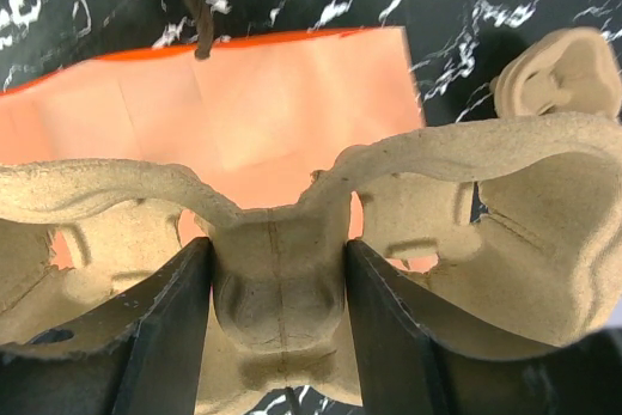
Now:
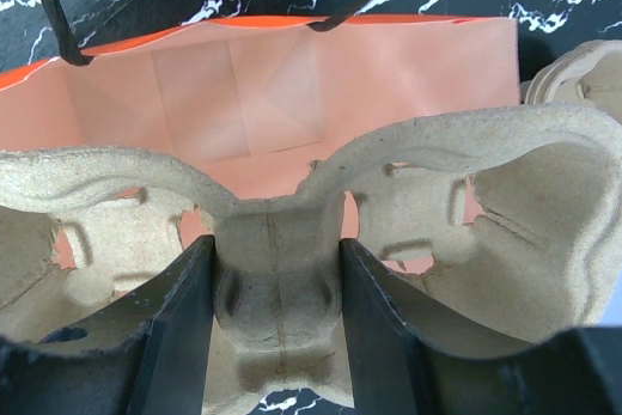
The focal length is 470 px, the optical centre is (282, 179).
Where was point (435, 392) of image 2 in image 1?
on the gripper
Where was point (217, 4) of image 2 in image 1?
[177, 29]
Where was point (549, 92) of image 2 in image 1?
[517, 85]
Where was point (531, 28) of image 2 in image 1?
[497, 23]
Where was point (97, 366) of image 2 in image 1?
on the gripper
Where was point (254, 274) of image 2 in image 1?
moved
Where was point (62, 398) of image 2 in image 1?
on the gripper
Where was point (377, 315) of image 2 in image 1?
on the gripper
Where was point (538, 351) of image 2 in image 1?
on the gripper
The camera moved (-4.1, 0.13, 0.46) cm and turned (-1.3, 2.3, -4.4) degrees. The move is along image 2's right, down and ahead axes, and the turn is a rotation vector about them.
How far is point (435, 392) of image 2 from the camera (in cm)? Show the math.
In image 1: it moves with the camera, so can't triangulate
Estimated depth ≈ 5.5 cm
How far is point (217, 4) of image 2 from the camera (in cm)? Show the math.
In image 1: (177, 29)
Lens distortion: small
With the camera's turn undone = (177, 29) rotated by (1.3, -2.3, 4.4) degrees = (169, 7)
Shift in x = 169 − 217 = -48 px
Pixels from centre = 169 − 282 = -113 px
Depth = (focal length × move right − pixels from centre × move ahead) / shift = (470 × (-4.1) − (-113) × 0.46) / (-48) = (-1927 − (-51.98)) / (-48) = -1875.02 / (-48) = 39.1 cm
